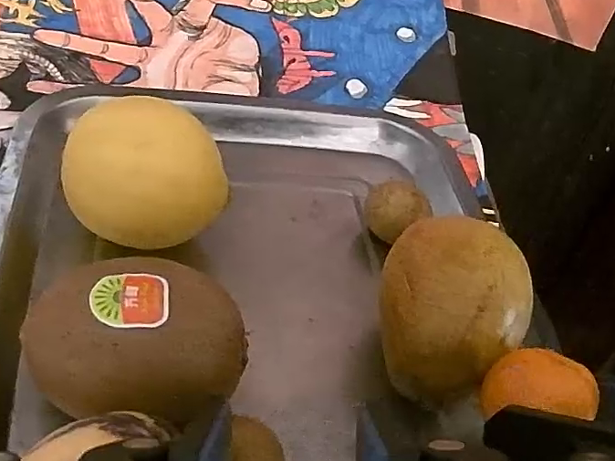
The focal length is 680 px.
### For the large tan fruit at x=457, y=297, is its width over 2 centimeters? Return JSON.
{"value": true}

### Depth estimate for the metal tray at x=289, y=247, please. I need it in cm. Return JSON.
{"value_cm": 27.2}

### Can you tell me whether the sticker at x=122, y=301 or the large tan fruit at x=457, y=297 is closer to the camera? Return JSON.
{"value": "sticker"}

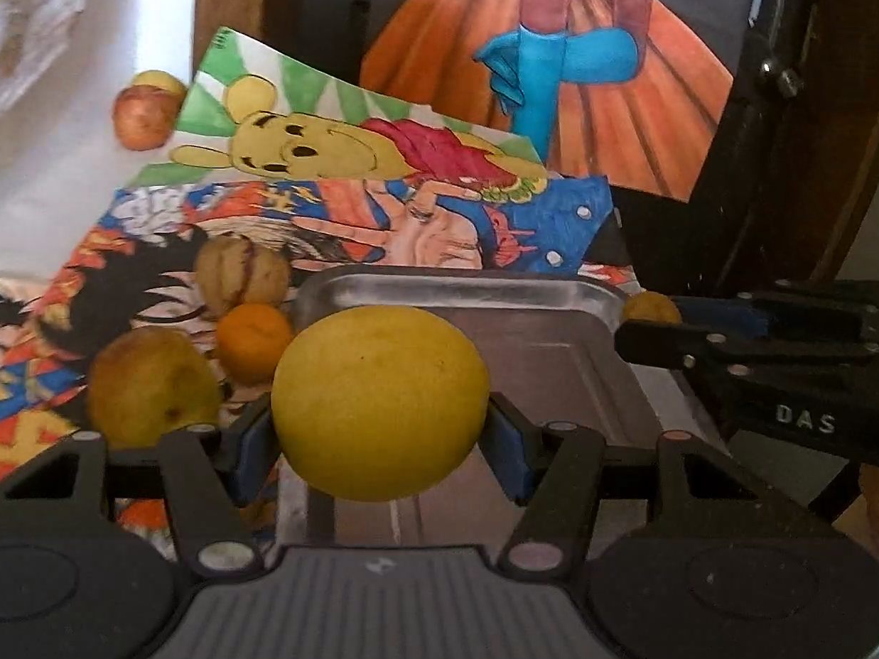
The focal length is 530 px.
### For the large yellow round fruit at x=378, y=399, is its width over 2.5 centimeters? Return JSON.
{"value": true}

### Depth estimate for the large yellow round fruit at x=378, y=399, please. I need it in cm. Return JSON.
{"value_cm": 11.7}

### Can you tell me whether the small fruit at x=252, y=335 or the metal tray at x=544, y=332 is closer to the camera? Return JSON.
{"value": "small fruit"}

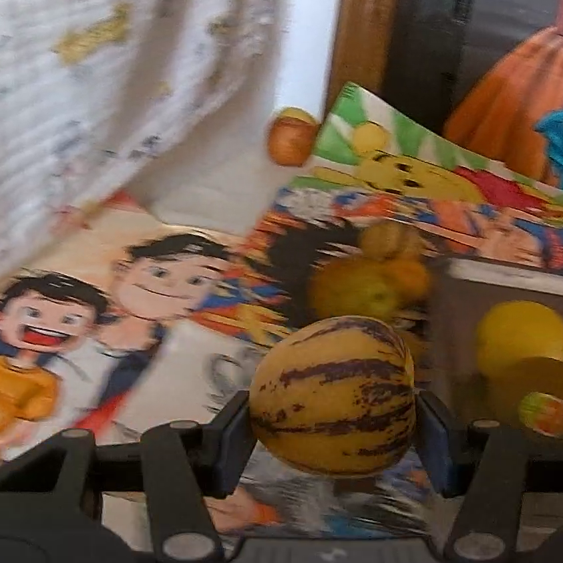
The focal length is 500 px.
### For the striped melon at x=331, y=402, is its width over 3 centimeters? Return JSON.
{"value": true}

### Depth estimate for the striped melon at x=331, y=402, please. I need it in cm. Return JSON.
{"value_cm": 12.7}

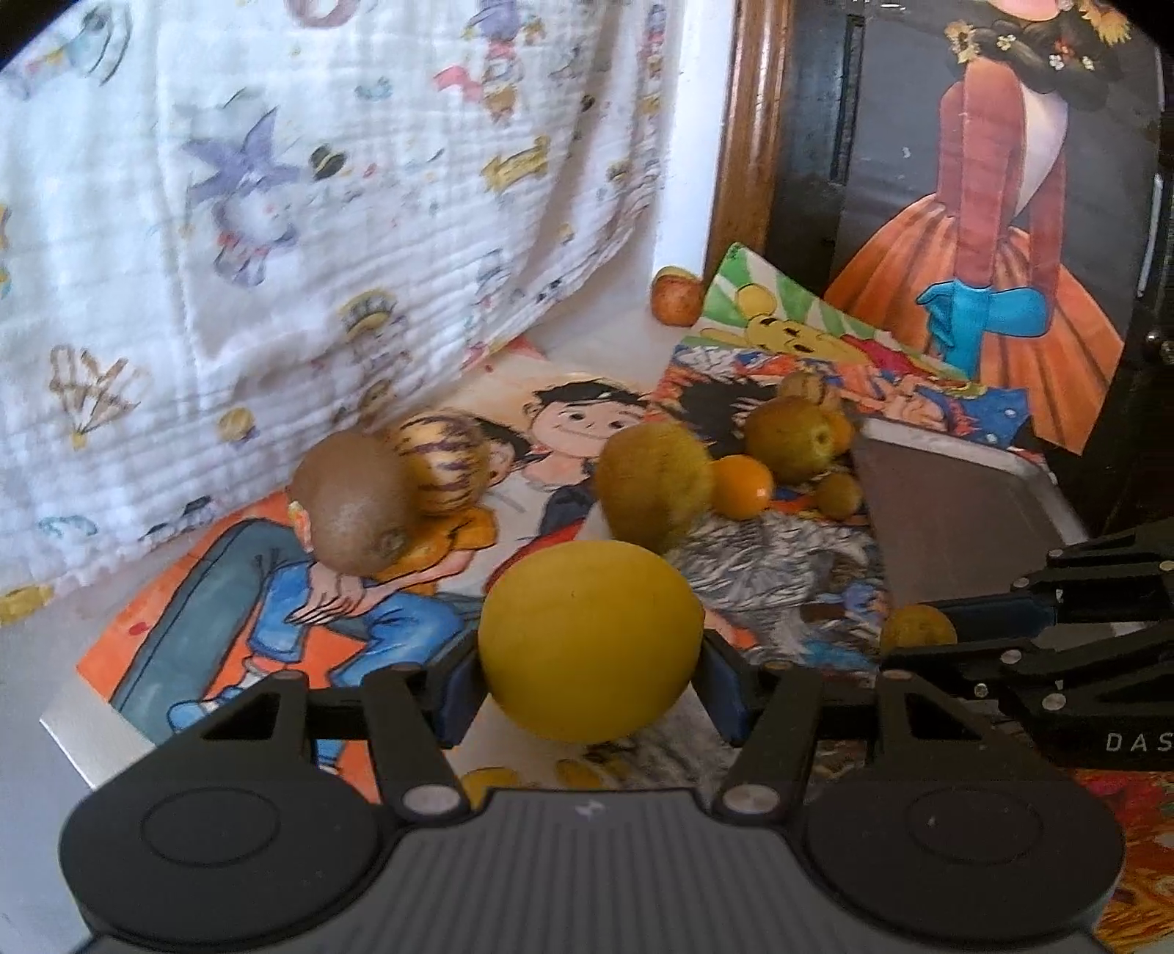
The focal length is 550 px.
### Depth estimate for the striped fruit at x=442, y=445, please. I need it in cm. Return JSON.
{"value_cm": 22.7}

